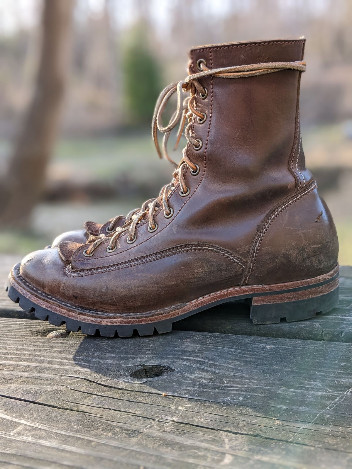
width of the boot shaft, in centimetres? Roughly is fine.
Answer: Approx. 10 cm.
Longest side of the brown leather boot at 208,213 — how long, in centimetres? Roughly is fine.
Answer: Approx. 34 cm.
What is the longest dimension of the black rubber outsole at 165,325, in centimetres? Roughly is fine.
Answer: Approx. 29 cm.
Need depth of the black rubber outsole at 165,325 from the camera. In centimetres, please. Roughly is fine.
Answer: Approx. 64 cm.
